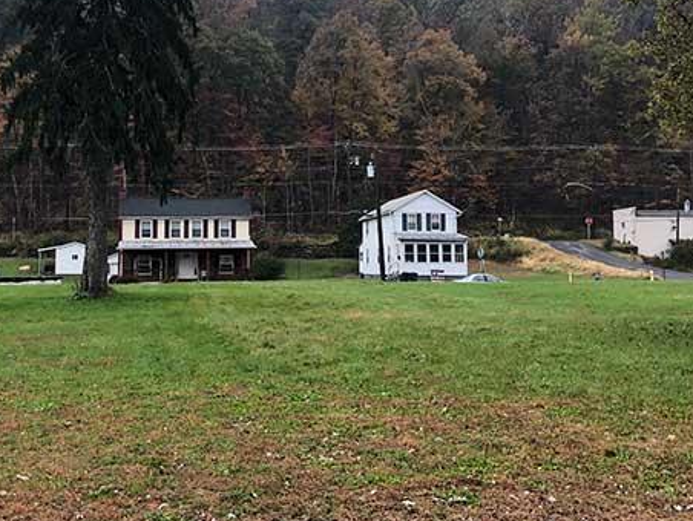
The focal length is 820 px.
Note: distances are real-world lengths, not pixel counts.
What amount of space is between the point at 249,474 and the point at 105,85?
19.2m

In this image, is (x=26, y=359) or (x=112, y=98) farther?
(x=112, y=98)

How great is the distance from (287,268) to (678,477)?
5641 cm

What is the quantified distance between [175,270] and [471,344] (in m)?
46.9

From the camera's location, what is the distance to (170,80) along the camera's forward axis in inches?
958

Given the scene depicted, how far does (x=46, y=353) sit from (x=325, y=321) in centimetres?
639

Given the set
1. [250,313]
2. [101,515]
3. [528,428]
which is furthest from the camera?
[250,313]

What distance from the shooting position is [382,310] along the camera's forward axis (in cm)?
2048

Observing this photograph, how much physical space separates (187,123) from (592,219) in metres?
61.0

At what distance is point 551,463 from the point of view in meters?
6.85

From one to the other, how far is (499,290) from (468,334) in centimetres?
1412

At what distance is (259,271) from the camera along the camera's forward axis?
59026 mm

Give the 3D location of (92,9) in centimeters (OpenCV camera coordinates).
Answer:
(-758, -749, 2386)

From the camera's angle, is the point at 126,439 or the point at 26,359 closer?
the point at 126,439

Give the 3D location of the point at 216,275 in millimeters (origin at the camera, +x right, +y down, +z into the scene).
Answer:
(-9243, 1020, 58413)

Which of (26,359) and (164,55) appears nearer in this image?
(26,359)

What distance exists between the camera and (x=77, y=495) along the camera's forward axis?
5873mm

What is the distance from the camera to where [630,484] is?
20.7 feet

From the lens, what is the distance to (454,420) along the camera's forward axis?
841 cm

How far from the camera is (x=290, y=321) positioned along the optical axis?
1808 cm

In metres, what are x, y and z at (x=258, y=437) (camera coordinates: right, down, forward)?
(-0.81, 1.62, 7.62)

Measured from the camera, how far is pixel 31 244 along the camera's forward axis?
2705 inches

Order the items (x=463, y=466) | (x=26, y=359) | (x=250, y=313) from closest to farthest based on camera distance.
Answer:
(x=463, y=466)
(x=26, y=359)
(x=250, y=313)
